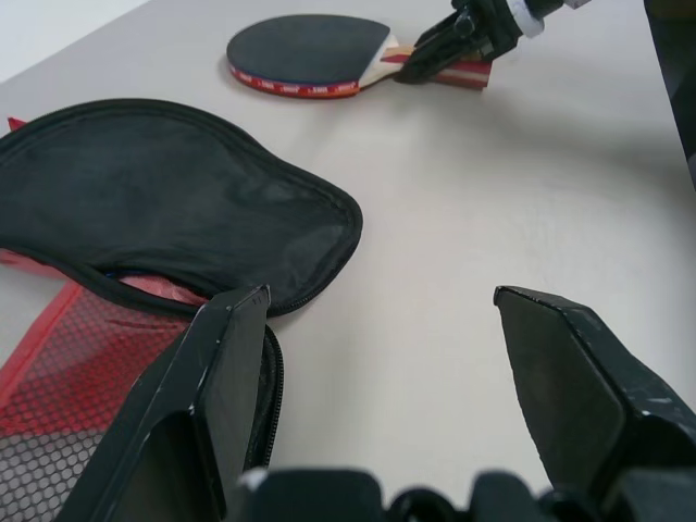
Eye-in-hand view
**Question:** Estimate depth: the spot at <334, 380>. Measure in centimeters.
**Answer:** The camera is 20.2 cm from the spot at <334, 380>.

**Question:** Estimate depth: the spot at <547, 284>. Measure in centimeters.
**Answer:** The camera is 24.0 cm from the spot at <547, 284>.

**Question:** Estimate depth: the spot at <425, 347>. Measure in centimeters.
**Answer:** The camera is 21.4 cm from the spot at <425, 347>.

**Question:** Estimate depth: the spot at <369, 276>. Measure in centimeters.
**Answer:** The camera is 24.4 cm from the spot at <369, 276>.

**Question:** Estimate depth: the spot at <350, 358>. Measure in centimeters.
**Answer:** The camera is 21.0 cm from the spot at <350, 358>.

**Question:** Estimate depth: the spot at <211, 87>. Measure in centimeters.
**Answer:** The camera is 38.0 cm from the spot at <211, 87>.

